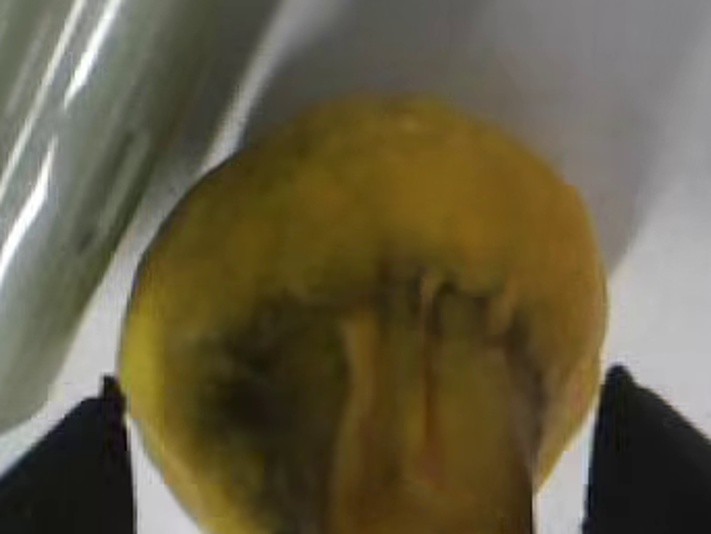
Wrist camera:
(1) From this vantage point, how far off is point (244, 208)? Answer in a sentence.
Solution: The distance from the camera to point (244, 208) is 131 millimetres.
(2) How far off is point (431, 445) from whoever took this picture? Answer in a sentence.
Solution: The depth of point (431, 445) is 102 millimetres.
(3) distance point (146, 356) and point (431, 445)
Answer in a sentence.
Solution: The distance from point (146, 356) to point (431, 445) is 50 millimetres.
(4) Which is closer to where the photo was taken from, point (483, 30) or point (152, 321)? Answer in a sentence.
Solution: Of point (483, 30) and point (152, 321), the one in front from the camera's view is point (152, 321).
(5) How far is point (645, 9) from me, looking through this camera? Answer in a sentence.
Solution: From the lens, point (645, 9) is about 159 millimetres away.
(6) Which is at a greater distance from the camera, point (304, 426) or point (146, 356)? Answer in a sentence.
Solution: When point (304, 426) and point (146, 356) are compared by camera distance, the farther is point (146, 356).
